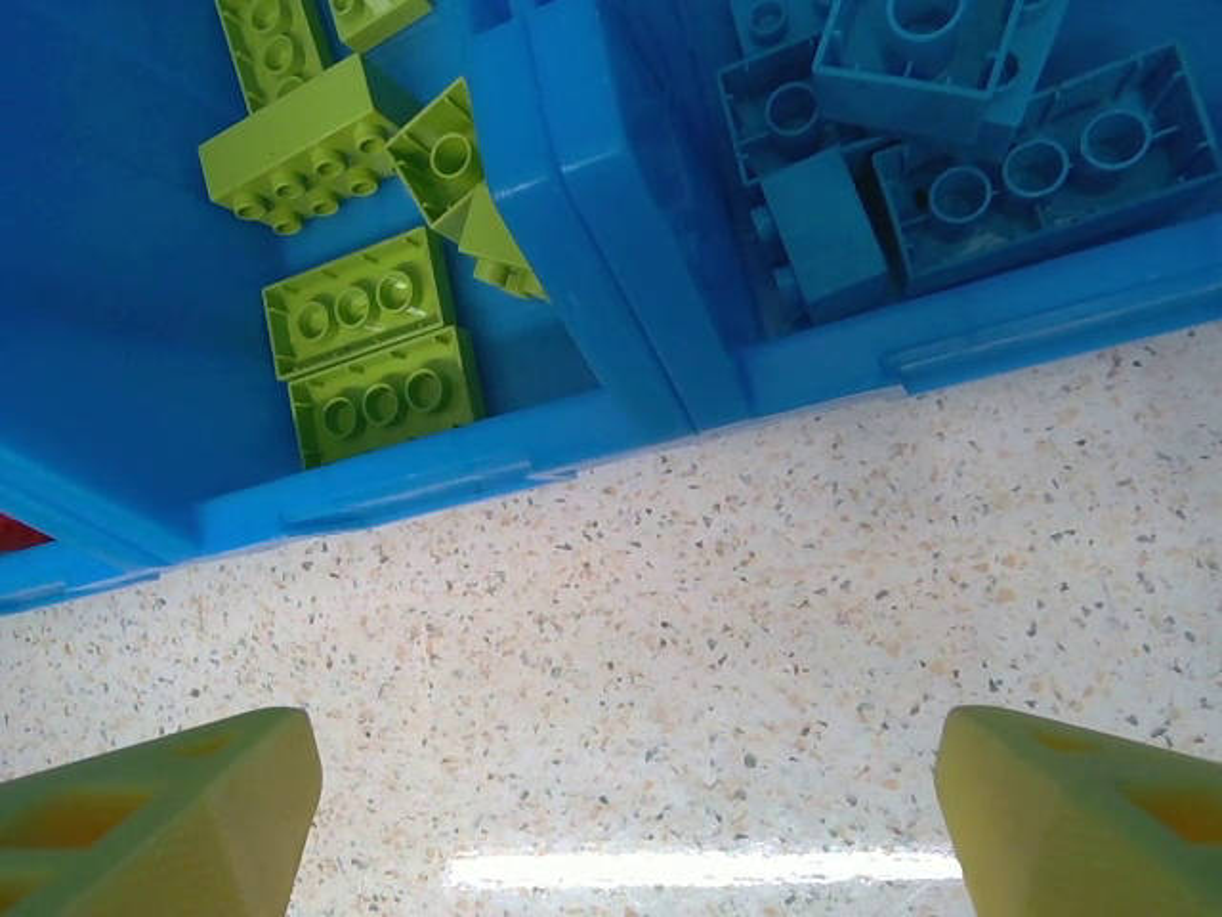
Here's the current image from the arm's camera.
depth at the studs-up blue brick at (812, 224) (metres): 0.174
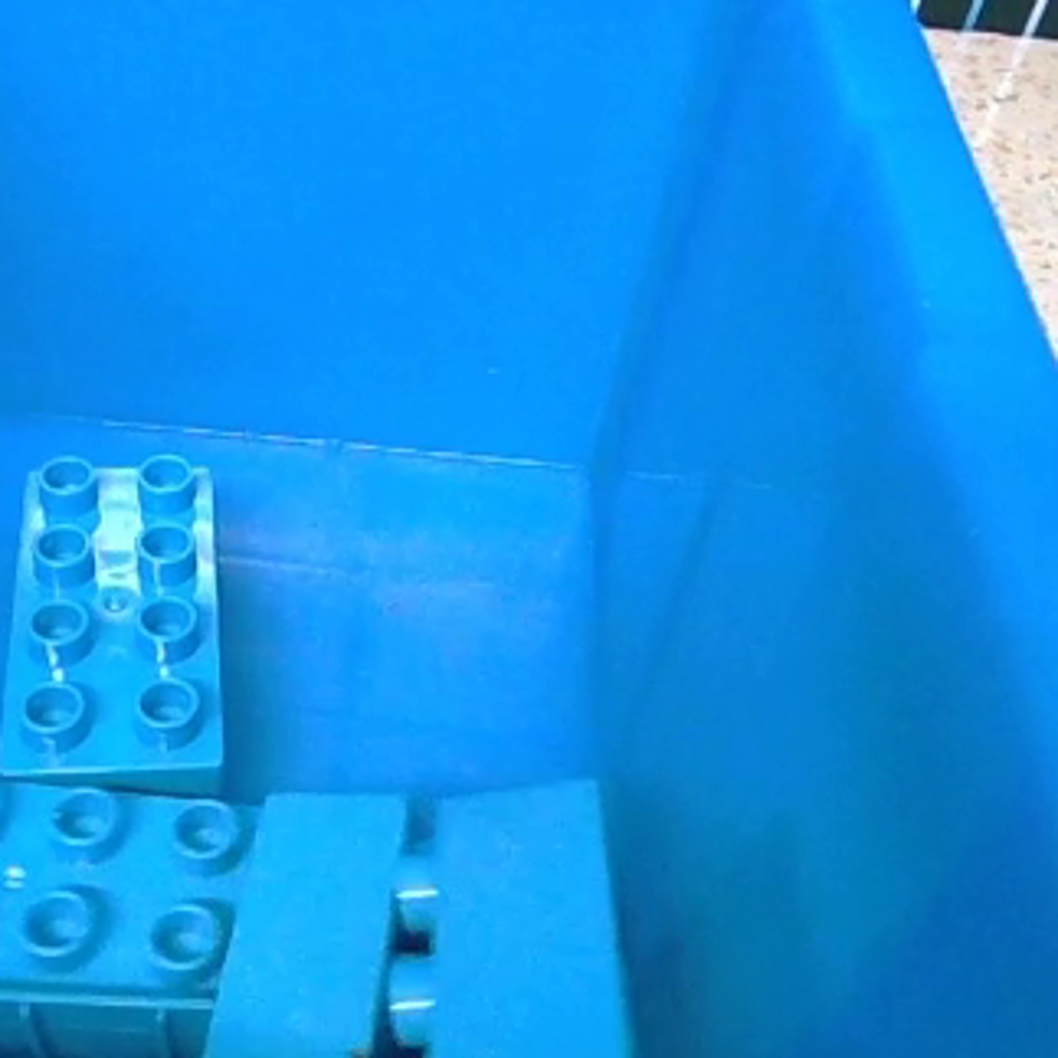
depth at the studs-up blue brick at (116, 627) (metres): 0.192
